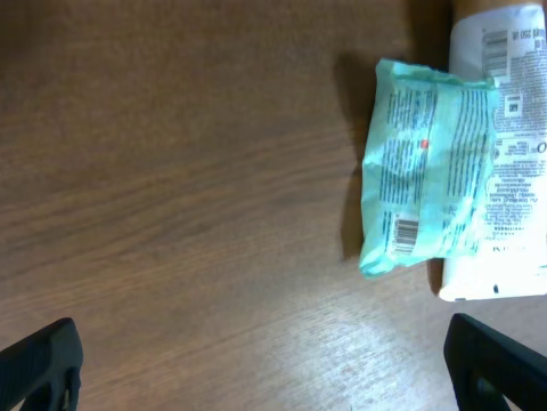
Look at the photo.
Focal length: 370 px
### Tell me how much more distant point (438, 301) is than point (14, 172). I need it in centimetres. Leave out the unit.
11.2

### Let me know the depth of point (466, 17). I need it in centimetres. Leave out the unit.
23.0

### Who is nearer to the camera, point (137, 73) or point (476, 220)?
point (137, 73)

